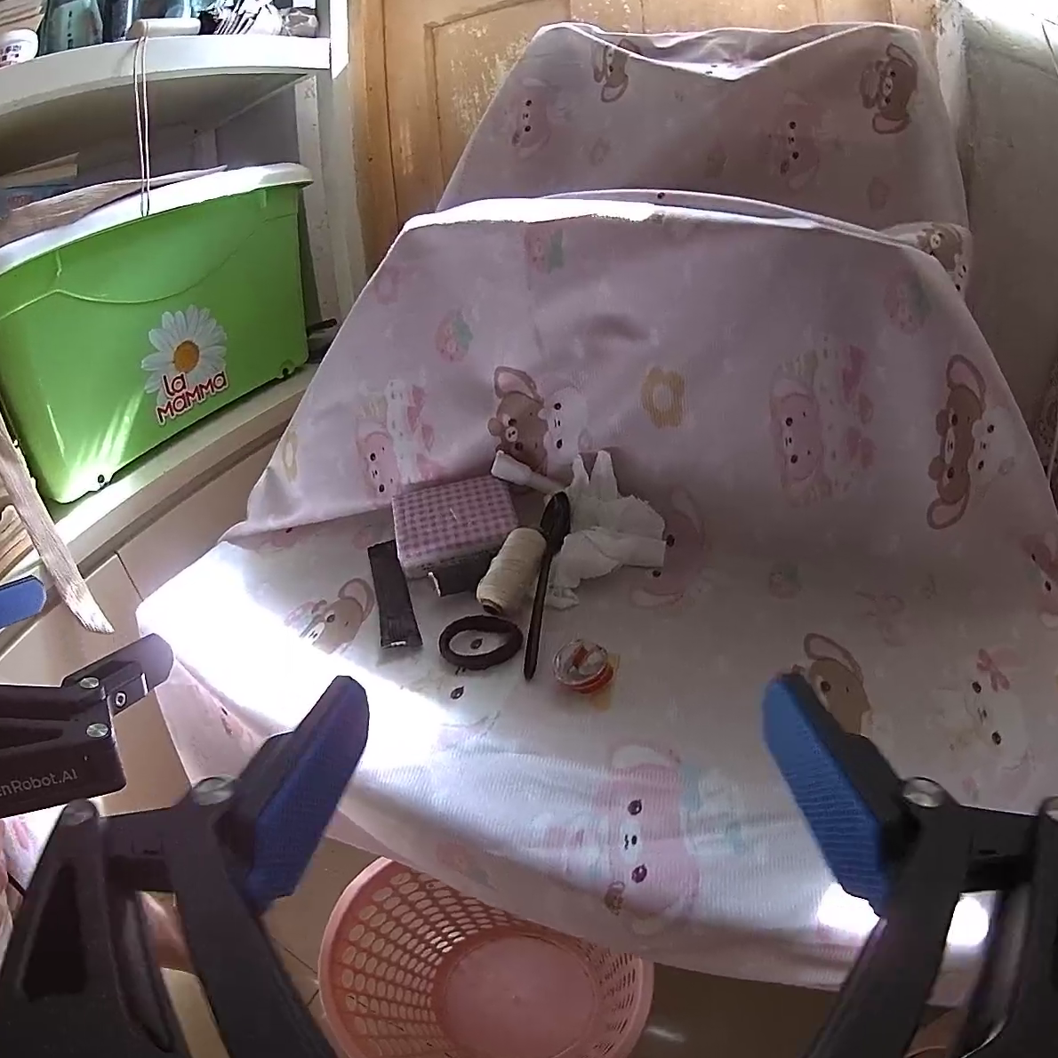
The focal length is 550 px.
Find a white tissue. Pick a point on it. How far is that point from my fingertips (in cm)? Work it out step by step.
Where the fingertips would meet: at (572, 679), depth ≈ 12.9 cm
White tissue: at (615, 533), depth ≈ 31.1 cm
Forward = object depth − fingertip depth = 31.1 − 12.9 = 18.2 cm
Right of the fingertips ≈ 2.6 cm
Down from the fingertips ≈ -3.4 cm
Straight-line distance = √(forward² + right² + down²) = √(18.2² + 2.6² + (-3.4)²) = 18.7 cm
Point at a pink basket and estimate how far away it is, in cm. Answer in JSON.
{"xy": [437, 986], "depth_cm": 40.9}
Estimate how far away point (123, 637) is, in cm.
40.4
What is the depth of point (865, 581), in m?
0.292
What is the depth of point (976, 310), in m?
0.353
